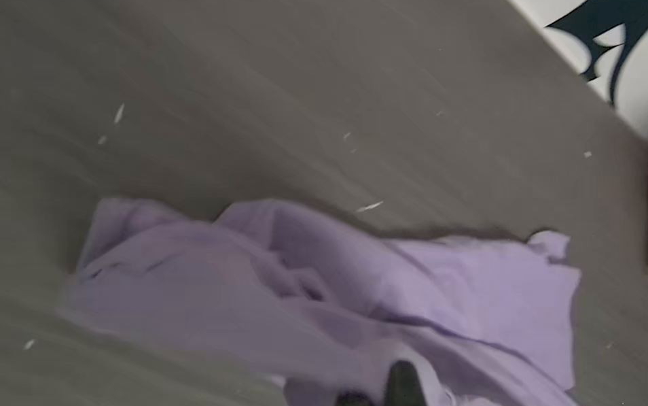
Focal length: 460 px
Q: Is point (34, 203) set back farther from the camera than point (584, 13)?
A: No.
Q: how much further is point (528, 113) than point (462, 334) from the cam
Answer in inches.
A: Roughly 4.6 inches farther from the camera.
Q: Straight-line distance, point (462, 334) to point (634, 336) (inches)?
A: About 11.5 inches.
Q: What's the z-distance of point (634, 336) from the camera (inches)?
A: Close to 20.8 inches.
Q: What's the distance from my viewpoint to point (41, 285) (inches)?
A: 10.2 inches, roughly.
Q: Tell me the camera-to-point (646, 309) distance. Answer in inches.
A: Roughly 21.7 inches from the viewpoint.
